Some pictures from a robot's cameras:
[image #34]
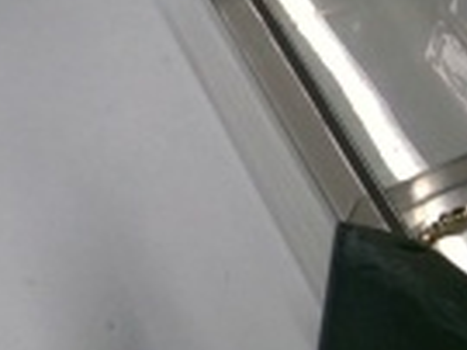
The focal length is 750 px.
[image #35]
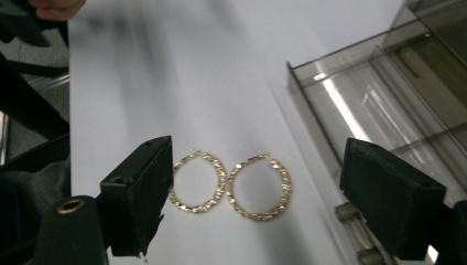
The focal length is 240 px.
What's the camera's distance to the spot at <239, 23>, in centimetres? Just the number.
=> 23.1
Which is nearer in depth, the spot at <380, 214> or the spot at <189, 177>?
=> spot at <380, 214>
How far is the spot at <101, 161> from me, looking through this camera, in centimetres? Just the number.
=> 19.6
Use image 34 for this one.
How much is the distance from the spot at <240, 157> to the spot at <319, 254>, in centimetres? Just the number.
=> 3.0
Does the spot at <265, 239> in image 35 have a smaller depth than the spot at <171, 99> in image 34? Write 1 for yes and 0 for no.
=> 1
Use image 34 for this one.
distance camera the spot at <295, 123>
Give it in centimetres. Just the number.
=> 19.1
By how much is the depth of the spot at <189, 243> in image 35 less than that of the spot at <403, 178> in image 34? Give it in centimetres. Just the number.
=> 3.2
